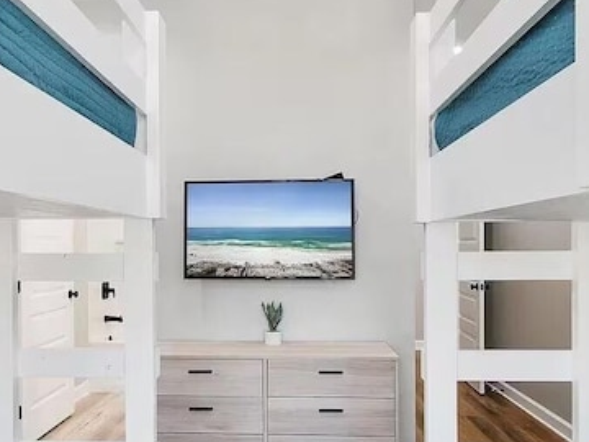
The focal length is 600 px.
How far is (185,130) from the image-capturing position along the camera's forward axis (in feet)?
11.5

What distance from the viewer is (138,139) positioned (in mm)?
1600

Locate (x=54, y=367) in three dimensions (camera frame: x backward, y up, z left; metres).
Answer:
(-1.69, -0.42, 0.69)

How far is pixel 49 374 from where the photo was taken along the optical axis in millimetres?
1694

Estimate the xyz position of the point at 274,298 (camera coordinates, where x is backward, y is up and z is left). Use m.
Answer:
(-3.41, -0.45, 0.12)

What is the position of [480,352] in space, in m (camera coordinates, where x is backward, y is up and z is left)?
(-1.65, -0.36, -0.50)

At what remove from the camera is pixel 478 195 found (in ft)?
3.90

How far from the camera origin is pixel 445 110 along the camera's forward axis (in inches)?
61.1

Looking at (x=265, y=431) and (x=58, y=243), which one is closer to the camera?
(x=265, y=431)

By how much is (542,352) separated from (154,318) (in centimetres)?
107

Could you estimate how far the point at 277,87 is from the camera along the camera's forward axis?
352cm

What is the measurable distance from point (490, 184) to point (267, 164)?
8.03ft

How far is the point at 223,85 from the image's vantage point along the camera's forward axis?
11.5ft

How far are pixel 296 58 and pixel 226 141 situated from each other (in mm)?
622

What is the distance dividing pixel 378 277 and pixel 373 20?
1.45m

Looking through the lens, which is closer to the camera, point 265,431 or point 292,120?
point 265,431

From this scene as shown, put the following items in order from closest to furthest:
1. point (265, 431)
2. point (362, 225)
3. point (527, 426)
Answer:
1. point (265, 431)
2. point (362, 225)
3. point (527, 426)

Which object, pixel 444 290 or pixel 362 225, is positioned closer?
pixel 444 290

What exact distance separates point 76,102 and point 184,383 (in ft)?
6.92

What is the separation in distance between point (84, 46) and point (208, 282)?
2416mm

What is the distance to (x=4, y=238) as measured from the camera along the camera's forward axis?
67.3 inches

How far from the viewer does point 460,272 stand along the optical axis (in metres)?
1.65

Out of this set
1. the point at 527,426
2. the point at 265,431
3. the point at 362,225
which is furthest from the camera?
the point at 527,426
